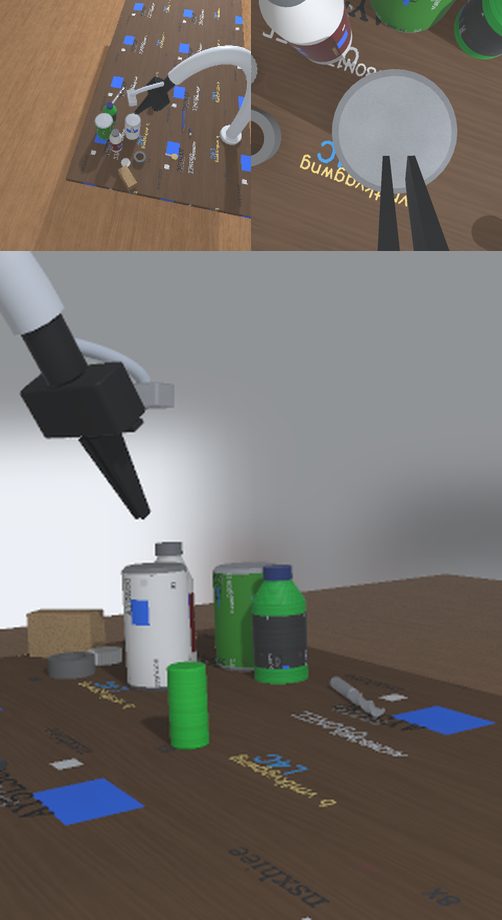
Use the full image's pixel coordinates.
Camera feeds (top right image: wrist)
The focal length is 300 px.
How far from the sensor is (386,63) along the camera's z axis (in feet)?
0.896

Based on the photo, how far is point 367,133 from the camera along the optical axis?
0.154 m

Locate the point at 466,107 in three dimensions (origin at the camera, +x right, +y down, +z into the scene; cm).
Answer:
(8.2, -1.7, 27.6)

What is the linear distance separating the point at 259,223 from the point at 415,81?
0.215 m

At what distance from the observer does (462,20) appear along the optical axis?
0.247 metres

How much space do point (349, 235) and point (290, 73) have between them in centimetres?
16.1

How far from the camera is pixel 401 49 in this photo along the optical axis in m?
0.273

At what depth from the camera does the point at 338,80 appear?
0.896 ft

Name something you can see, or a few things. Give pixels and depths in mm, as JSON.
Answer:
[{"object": "can", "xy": [394, 127], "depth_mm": 154}, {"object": "bottle", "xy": [311, 27], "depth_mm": 169}]

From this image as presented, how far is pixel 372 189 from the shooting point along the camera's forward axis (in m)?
0.159

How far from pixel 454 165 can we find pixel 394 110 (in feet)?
0.483

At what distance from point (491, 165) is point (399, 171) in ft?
0.512

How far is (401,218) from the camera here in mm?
281

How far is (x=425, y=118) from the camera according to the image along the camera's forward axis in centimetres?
15.4

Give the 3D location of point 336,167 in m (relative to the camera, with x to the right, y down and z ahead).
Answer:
(-0.037, 0.039, 0.277)
